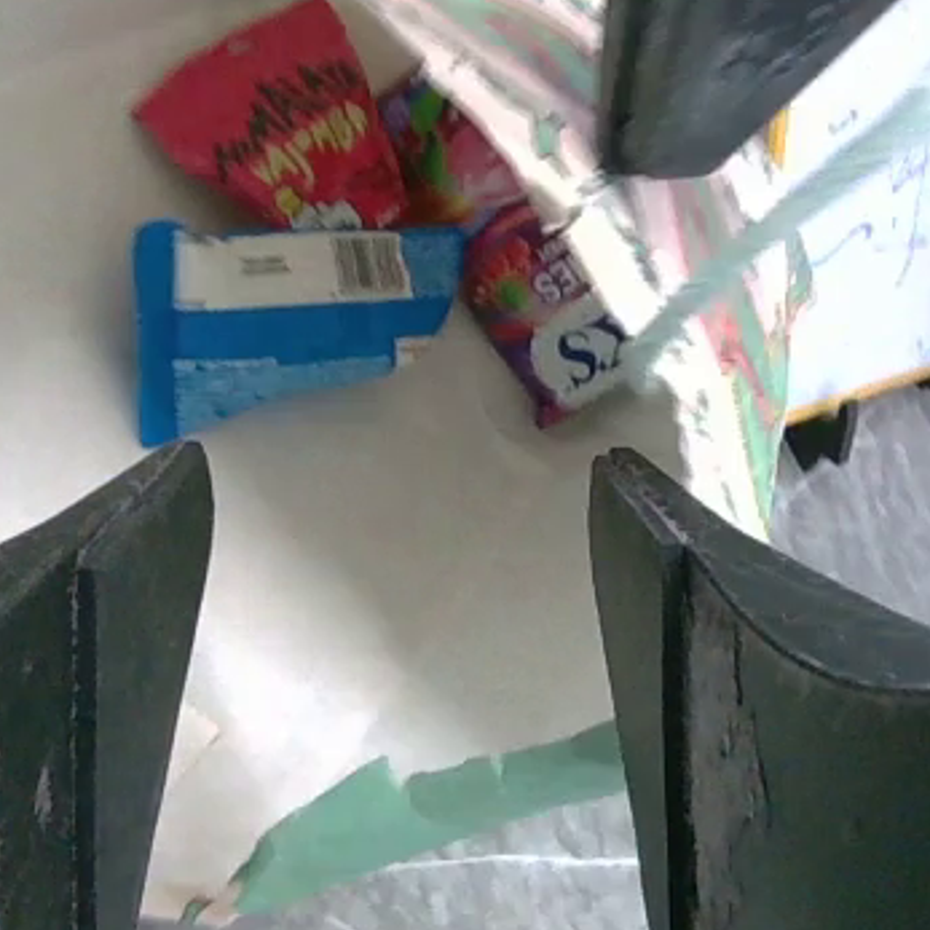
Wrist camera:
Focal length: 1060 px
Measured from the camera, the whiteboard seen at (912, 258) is 52.3 centimeters away.
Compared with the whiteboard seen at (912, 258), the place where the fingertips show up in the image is lower.
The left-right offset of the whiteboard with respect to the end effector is 23.7 centimeters right.
